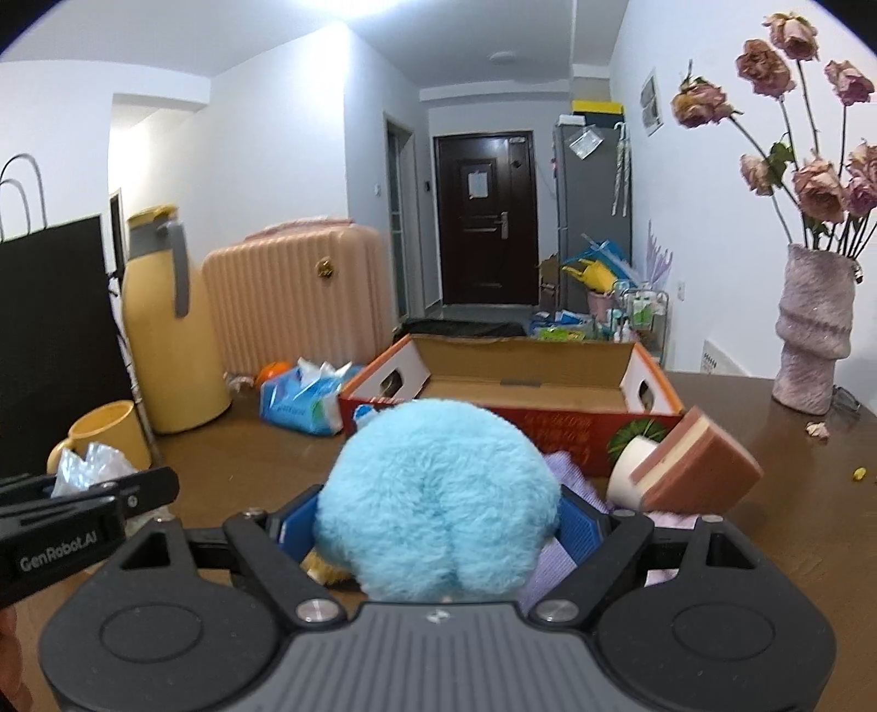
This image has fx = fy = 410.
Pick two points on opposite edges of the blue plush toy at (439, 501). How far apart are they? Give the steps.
Physical size ≈ 7.9 cm
Edge pixels: (320, 494), (557, 509)
Apparent size = √((557 − 320)² + (509 − 494)²) = 237 px
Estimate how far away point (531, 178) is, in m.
4.078
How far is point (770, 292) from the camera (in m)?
0.811
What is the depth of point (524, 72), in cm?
315.2
